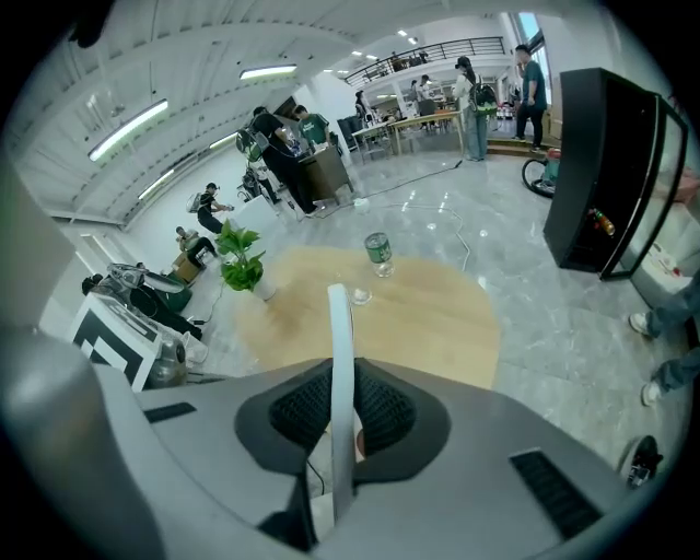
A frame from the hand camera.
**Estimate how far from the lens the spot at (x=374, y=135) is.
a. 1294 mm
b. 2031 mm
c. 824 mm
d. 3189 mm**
d

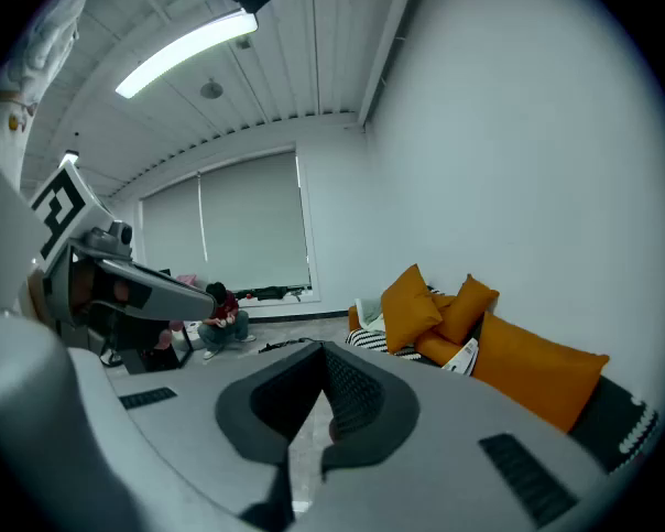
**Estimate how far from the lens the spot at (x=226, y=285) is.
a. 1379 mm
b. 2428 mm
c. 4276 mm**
b

